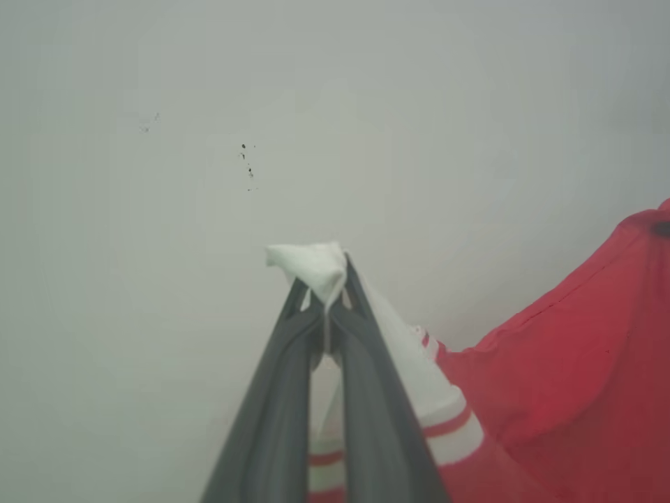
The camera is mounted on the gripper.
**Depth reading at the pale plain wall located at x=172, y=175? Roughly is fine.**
The camera is 353 mm from the pale plain wall located at x=172, y=175.

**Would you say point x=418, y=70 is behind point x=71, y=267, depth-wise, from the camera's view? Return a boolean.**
True

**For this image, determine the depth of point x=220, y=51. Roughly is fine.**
I'd say 400 mm.

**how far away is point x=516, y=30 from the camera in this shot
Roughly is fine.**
Maybe 487 mm.

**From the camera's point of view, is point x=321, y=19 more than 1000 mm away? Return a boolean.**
False

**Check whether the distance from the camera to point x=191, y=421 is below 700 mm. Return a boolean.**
True

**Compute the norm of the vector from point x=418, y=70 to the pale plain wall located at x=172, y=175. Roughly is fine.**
It comes to 352 mm.

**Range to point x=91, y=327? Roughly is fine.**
It's about 331 mm away.

